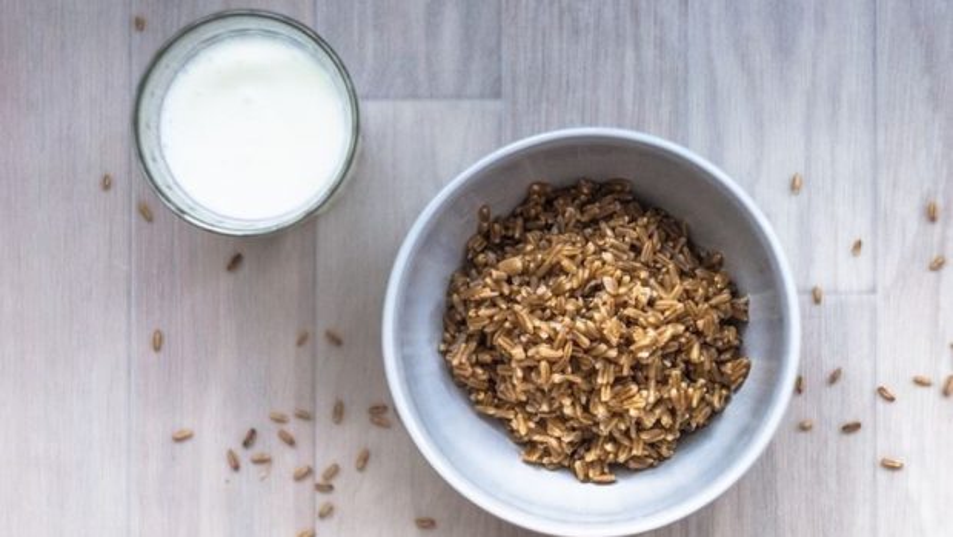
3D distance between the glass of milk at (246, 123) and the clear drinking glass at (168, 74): 1.4 inches
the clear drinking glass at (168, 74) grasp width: 3.0 inches
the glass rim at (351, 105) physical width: 3.0 inches
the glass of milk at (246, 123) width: 3.0 inches
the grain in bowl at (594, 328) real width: 3.9 inches
